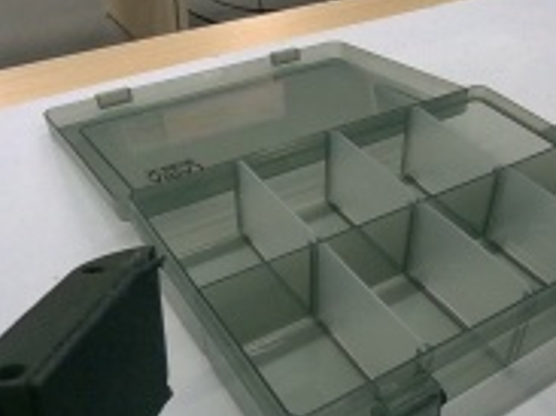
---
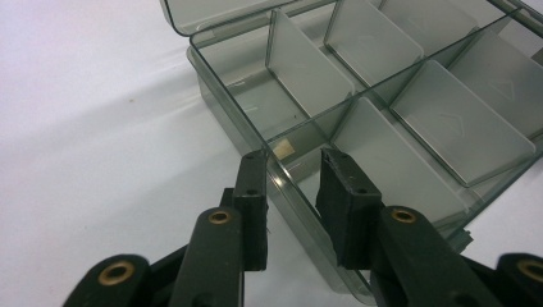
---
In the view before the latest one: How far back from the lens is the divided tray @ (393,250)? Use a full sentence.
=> The divided tray @ (393,250) is at a depth of 10.7 inches.
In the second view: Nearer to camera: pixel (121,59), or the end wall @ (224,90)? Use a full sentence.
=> Looking at pixel (121,59) and the end wall @ (224,90), the camera sits closer to the end wall @ (224,90).
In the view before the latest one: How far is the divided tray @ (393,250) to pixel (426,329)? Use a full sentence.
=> The vector from the divided tray @ (393,250) to pixel (426,329) has a length of 1.4 inches.
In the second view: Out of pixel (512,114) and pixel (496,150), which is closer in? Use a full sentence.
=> Of pixel (512,114) and pixel (496,150), the shallower in depth is pixel (496,150).
